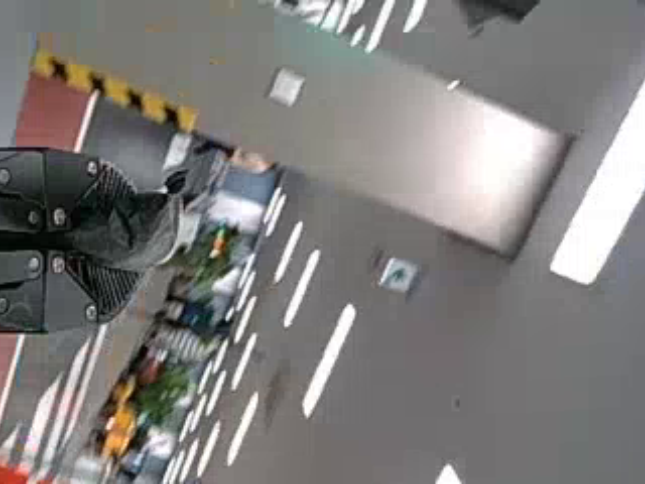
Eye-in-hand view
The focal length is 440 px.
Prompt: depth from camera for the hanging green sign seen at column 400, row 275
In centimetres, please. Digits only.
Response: 350.9

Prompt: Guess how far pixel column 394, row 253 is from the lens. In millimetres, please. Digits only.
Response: 3867

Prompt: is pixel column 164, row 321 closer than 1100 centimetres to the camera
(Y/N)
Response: Y

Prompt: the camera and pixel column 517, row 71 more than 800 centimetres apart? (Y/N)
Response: N

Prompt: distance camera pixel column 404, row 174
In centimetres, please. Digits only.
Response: 228.9

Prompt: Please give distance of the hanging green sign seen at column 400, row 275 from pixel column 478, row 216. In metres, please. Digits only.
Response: 1.197

